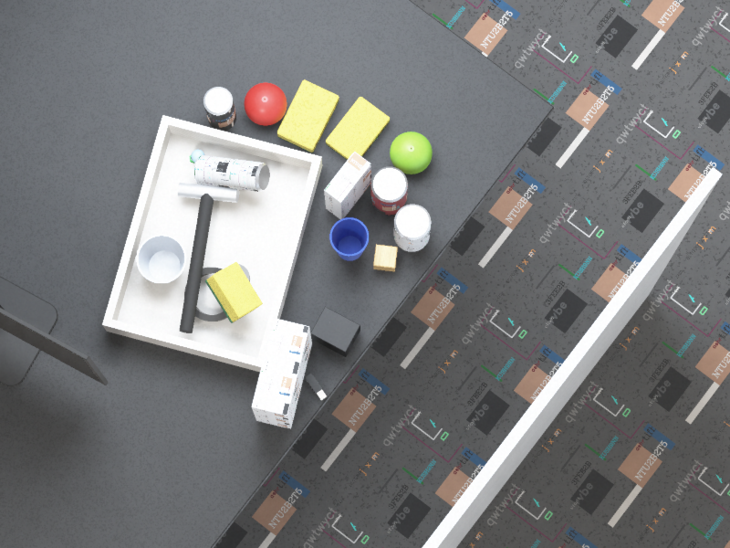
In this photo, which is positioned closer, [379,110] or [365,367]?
[379,110]

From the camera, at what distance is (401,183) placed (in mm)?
4735

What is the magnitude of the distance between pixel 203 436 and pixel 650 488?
1.312 m

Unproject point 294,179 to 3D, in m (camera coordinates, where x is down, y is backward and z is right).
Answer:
(-0.174, -4.859, -0.130)

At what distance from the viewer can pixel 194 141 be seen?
4872 millimetres

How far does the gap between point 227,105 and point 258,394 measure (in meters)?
0.540

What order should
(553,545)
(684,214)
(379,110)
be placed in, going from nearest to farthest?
(684,214) → (379,110) → (553,545)

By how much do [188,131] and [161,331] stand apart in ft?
1.204

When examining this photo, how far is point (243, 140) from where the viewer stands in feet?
15.742

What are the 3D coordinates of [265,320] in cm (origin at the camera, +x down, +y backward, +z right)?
(8.4, -481.3, -18.1)

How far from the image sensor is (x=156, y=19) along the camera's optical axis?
4916mm

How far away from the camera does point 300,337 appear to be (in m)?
4.608

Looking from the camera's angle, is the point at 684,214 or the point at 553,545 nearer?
the point at 684,214

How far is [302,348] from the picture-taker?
460.5cm

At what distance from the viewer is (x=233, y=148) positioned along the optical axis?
15.939 feet

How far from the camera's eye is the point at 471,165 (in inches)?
191.52

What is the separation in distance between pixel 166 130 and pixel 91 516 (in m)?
0.713
